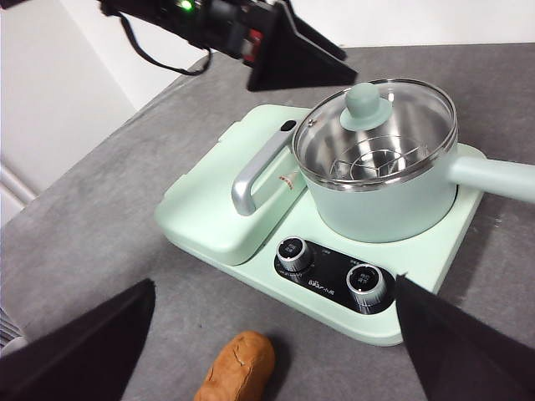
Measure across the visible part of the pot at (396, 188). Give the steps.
Physical size ≈ 15.6 cm
Edges: (391, 80), (432, 225)
Size in pixels = √((432 − 391)² + (225 − 80)²) = 151 px
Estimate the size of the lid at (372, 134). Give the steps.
Physical size ≈ 15.2 cm
Edges: (296, 156), (455, 111)
Size in pixels = √((455 − 296)² + (156 − 111)²) = 165 px
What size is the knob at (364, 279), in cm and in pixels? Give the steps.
Physical size ≈ 3.7 cm
Edges: (358, 265), (375, 304)
Size in pixels = √((375 − 358)² + (304 − 265)²) = 43 px
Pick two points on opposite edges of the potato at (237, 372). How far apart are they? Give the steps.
Physical size ≈ 5.3 cm
Edges: (215, 361), (263, 386)
Size in pixels = √((263 − 215)² + (386 − 361)²) = 54 px
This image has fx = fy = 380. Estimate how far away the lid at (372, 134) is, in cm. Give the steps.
Distance from the camera = focal length × physical size / size in pixels = 380 × 15.2 / 165 = 35.0 cm
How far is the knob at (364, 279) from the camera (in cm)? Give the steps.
Distance from the camera = focal length × physical size / size in pixels = 380 × 3.7 / 43 = 32.7 cm
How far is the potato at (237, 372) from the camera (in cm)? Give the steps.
Distance from the camera = focal length × physical size / size in pixels = 380 × 5.3 / 54 = 37.3 cm
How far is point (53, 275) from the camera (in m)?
0.613
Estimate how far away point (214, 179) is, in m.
0.496
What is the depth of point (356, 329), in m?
0.335
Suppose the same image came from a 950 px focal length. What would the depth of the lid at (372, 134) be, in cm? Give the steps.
Distance from the camera = focal length × physical size / size in pixels = 950 × 15.2 / 165 = 87.5 cm
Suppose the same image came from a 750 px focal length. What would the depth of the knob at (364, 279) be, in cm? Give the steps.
Distance from the camera = focal length × physical size / size in pixels = 750 × 3.7 / 43 = 64.5 cm
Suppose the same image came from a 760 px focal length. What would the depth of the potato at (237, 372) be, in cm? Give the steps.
Distance from the camera = focal length × physical size / size in pixels = 760 × 5.3 / 54 = 74.6 cm
